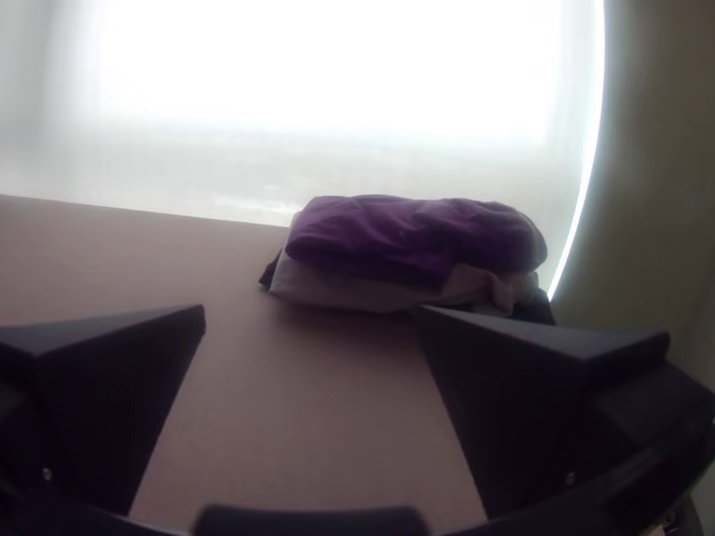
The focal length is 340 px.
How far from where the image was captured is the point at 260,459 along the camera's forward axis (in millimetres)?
191

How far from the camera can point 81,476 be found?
0.130 feet

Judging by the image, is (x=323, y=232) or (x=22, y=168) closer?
(x=323, y=232)

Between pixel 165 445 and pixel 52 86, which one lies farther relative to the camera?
pixel 52 86

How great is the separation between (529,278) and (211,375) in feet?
1.082

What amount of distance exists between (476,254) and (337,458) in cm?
22.9

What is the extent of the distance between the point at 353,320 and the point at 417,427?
144mm

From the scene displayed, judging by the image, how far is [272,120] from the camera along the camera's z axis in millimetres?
596

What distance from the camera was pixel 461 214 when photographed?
1.150 feet

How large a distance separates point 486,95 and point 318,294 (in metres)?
0.533

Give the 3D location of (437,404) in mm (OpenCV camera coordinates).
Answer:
(67, 112, 259)

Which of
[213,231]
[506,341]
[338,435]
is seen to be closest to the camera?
[506,341]

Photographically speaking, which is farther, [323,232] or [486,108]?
[486,108]

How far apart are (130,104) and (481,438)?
80.6cm

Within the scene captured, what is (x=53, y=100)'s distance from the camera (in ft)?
1.698

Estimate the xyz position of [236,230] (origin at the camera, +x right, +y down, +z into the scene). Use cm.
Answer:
(-19.0, -5.7, 51.4)

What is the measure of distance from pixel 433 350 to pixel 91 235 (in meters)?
0.537

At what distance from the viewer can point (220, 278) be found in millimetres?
381

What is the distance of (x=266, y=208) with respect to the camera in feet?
2.192

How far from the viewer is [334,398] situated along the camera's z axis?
0.828 ft

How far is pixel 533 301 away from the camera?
35.5cm

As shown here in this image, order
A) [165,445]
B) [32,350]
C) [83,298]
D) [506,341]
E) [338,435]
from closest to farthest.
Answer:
[32,350], [506,341], [165,445], [338,435], [83,298]

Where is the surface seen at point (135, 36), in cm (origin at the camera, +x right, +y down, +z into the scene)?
(-46.7, -49.2, 48.8)
